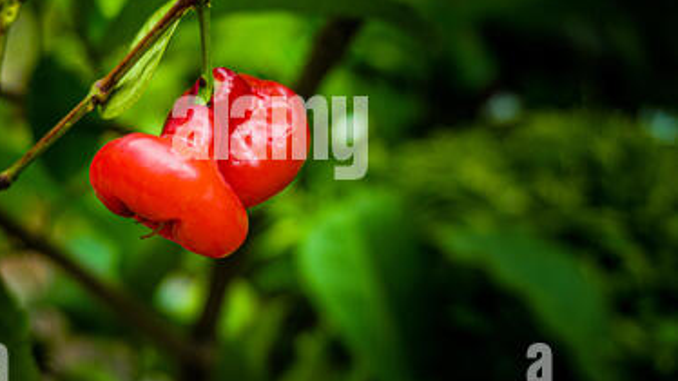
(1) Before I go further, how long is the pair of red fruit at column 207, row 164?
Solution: 0.064 meters.
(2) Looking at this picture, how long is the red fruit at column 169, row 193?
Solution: 0.049 meters.
